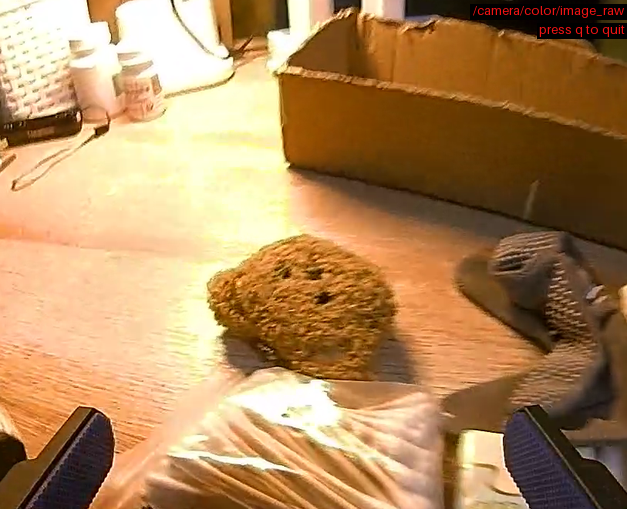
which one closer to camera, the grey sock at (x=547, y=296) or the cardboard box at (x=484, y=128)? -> grey sock
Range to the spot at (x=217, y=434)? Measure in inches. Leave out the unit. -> 4.7
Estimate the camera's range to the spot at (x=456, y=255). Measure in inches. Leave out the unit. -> 9.1
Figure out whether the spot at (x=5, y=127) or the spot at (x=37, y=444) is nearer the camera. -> spot at (x=37, y=444)
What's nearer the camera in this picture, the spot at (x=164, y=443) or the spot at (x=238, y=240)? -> spot at (x=164, y=443)
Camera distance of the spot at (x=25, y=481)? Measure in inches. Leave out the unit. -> 2.8
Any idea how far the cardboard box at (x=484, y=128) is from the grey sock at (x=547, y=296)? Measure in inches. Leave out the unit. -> 3.3
